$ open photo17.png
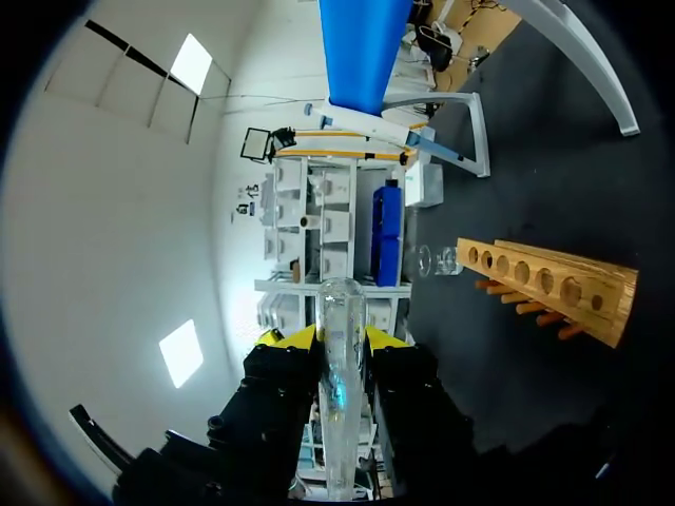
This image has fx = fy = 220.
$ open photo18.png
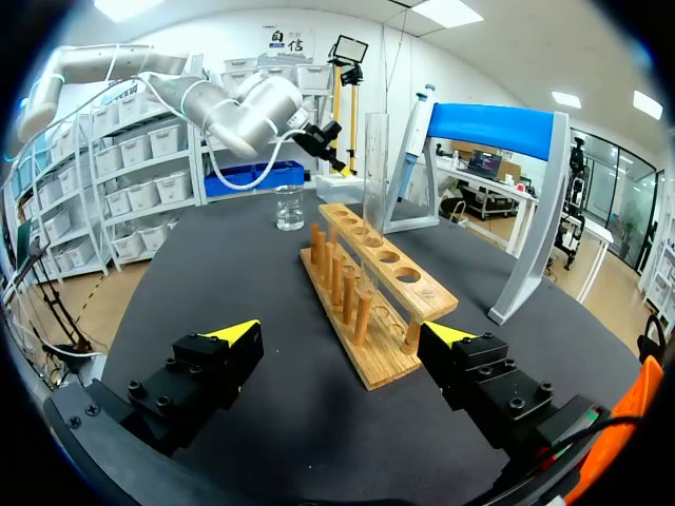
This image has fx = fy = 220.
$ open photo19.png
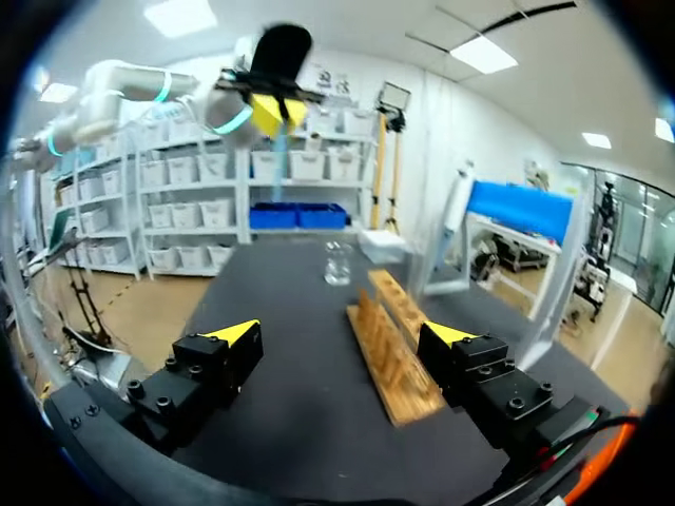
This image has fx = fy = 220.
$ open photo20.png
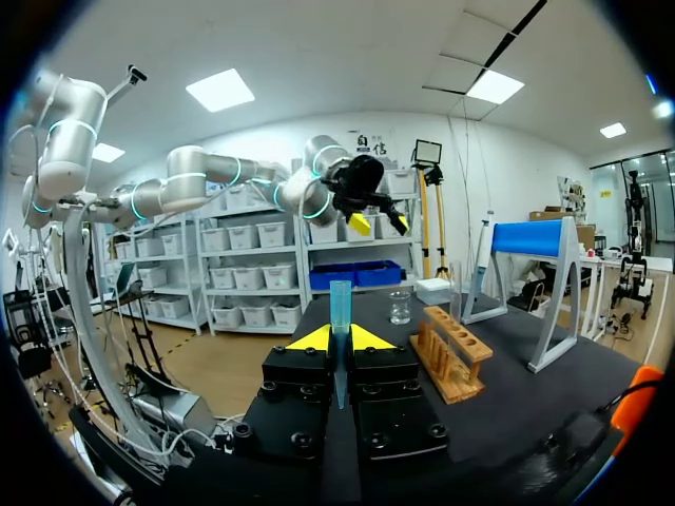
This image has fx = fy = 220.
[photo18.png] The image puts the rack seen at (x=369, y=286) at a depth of 0.23 m.
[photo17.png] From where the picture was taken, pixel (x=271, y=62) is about 2.13 m away.
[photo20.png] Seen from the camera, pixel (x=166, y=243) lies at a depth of 2.07 m.
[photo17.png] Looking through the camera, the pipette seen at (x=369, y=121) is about 0.26 m away.
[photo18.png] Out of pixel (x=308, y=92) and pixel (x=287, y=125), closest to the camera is pixel (x=287, y=125).
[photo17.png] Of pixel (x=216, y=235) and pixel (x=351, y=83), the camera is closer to pixel (x=351, y=83).
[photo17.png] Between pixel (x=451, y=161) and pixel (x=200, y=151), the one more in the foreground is pixel (x=451, y=161).
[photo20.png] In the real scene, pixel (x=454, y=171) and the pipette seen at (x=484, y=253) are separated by 2.55 m, point to point.
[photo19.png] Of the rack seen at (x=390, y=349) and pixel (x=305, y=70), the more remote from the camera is pixel (x=305, y=70).
